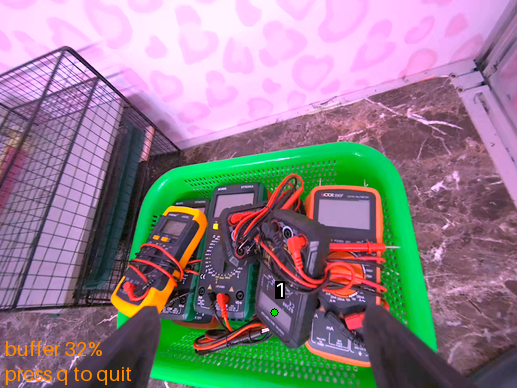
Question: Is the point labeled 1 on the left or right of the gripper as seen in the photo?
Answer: Right

